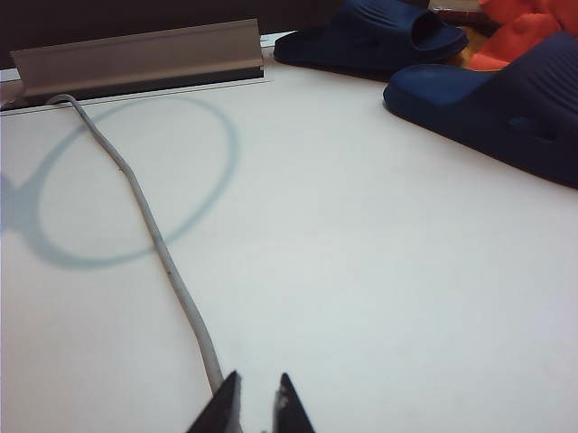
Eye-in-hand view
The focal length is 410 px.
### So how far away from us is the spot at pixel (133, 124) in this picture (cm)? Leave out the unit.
48.9

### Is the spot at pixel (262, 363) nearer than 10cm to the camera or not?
no

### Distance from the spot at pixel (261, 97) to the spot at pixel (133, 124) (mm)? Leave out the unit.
157

